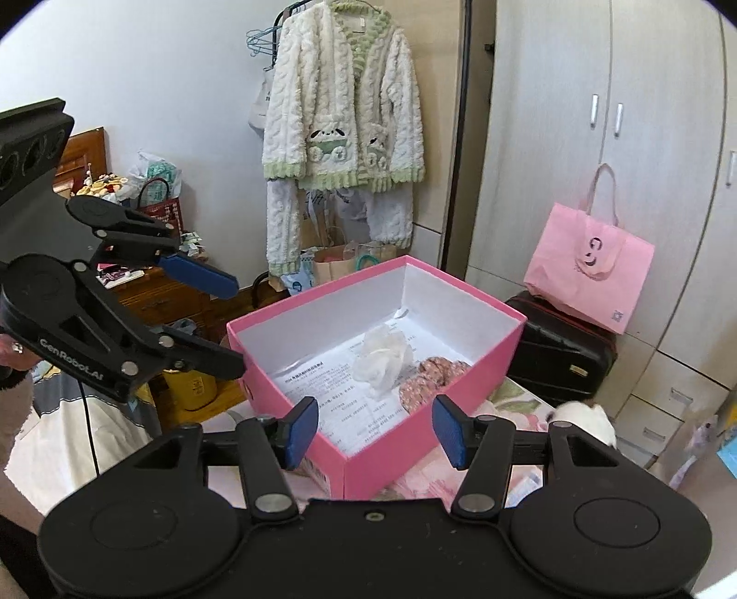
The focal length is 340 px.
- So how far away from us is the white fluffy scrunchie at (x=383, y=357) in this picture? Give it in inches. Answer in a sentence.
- The estimated depth of the white fluffy scrunchie at (x=383, y=357) from the camera is 16.6 in.
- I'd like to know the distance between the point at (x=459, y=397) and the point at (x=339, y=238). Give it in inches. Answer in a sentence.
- As the crow flies, the point at (x=459, y=397) to the point at (x=339, y=238) is 57.6 in.
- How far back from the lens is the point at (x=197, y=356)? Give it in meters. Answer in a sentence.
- The range from the camera to the point at (x=197, y=356) is 0.151 m.
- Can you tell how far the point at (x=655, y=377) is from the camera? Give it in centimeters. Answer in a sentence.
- From where the picture was taken, the point at (x=655, y=377) is about 80.2 cm away.
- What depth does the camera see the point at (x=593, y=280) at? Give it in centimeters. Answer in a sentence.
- Seen from the camera, the point at (x=593, y=280) lies at a depth of 74.0 cm.
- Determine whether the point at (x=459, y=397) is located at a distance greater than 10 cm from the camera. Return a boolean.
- true
